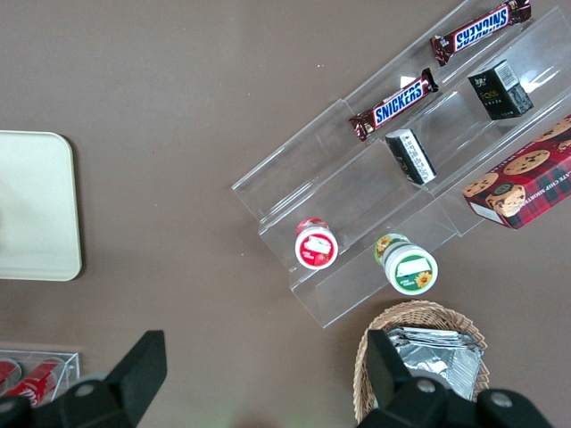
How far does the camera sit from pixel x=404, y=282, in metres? 0.375 m.
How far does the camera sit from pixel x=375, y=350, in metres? 0.126 m.
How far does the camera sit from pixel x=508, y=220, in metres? 0.368 m.
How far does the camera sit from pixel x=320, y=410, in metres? 0.678 m.
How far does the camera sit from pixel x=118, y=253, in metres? 0.623 m.
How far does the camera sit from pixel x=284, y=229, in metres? 0.569 m.
